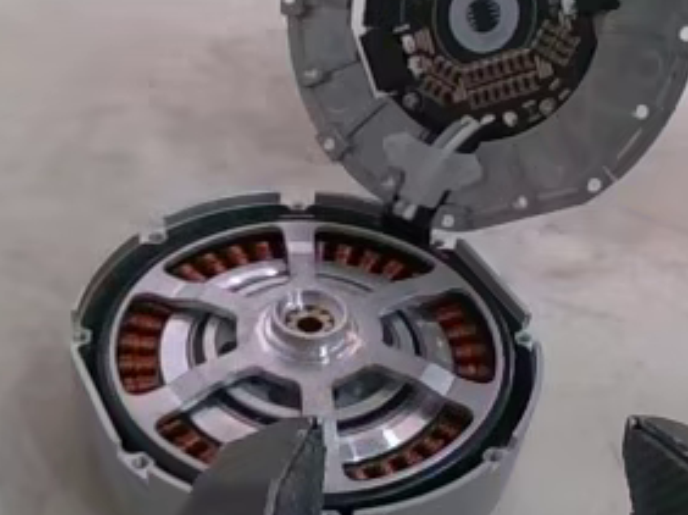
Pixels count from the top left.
Q1. Is pixel [677, 308] or pixel [401, 206] the nearer one?
A1. pixel [401, 206]

Q2. how far between the spoked rotor located at [306, 328] and the lid located at [489, 3]
I need it in cm.
A2. 7.9 centimeters

Q3. Please estimate how far pixel [508, 32] lies from pixel [135, 118]. I need it in cm.
A3. 13.2 centimeters

Q4. How far does the camera sit from the spoked rotor located at [306, 328]? I need it in cm.
A4. 19.0 centimeters

Q5. Let me know the depth of the lid located at [489, 3]. I need it in cm.
A5. 20.5 centimeters

Q6. What's the camera's distance to pixel [391, 145]? I need it in cm.
A6. 21.3 centimeters

Q7. I want to know how far pixel [357, 308] is from pixel [677, 308]. I need it in cm.
A7. 10.3 centimeters

Q8. is pixel [135, 118] closer than 16 centimeters to the camera
Write 1 for yes and 0 for no.
A8. 0

